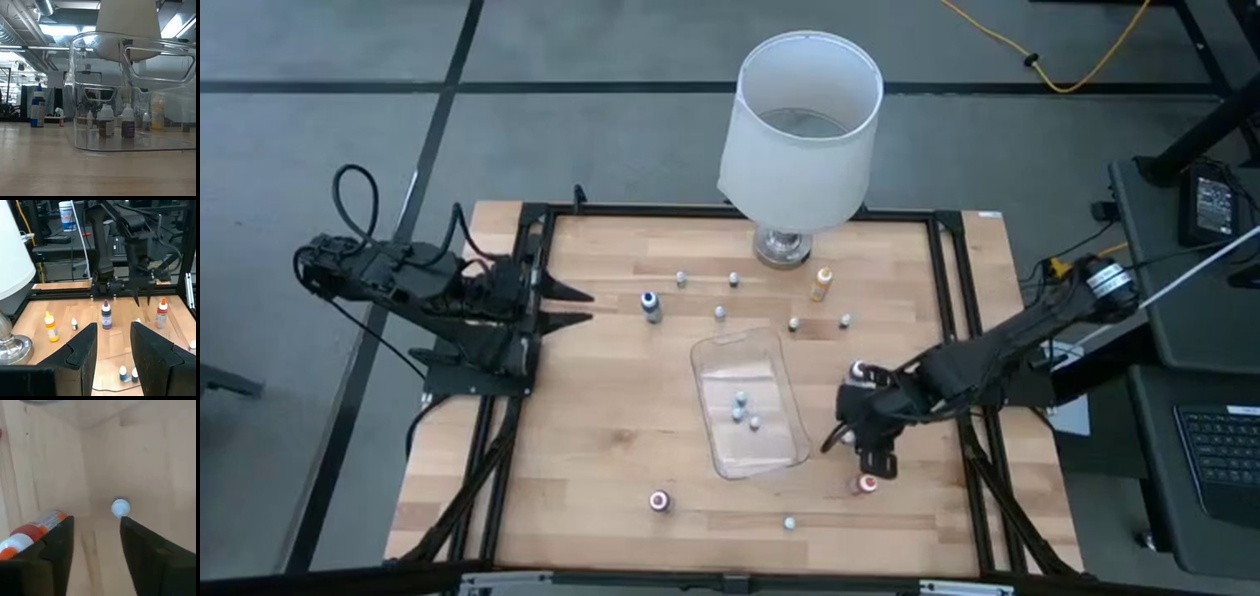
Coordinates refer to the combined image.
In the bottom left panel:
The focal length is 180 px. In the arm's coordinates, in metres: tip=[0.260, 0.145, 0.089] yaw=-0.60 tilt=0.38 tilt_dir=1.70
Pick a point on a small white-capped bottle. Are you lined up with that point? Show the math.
Small white-capped bottle: at (120, 508)
Where the gripper would land: (112, 508)
Offset right in the image ≈ 0.009 m
Offset up in the image ≈ 0.001 m
Image right, in the arm's axes = (cos(yaw), sin(yaw)) = (cos(-0.60), sin(-0.60)) = (0.825, -0.565)
Image up, in the arm's axes = (-sin(yaw), cos(yaw)) = (0.565, 0.825)
Move = offset right × image right + offset up × image up = 0.009 × (0.825, -0.565) + 0.001 × (0.565, 0.825) = (0.008, -0.004) m
Goal = tip + move = (0.260, 0.145) + (0.008, -0.004) = (0.268, 0.141) m
Length of the move = √(0.008² + (-0.004)²) = 0.009 m
Lined up (within 0.02 m)? 0.009 < 0.02, so yes
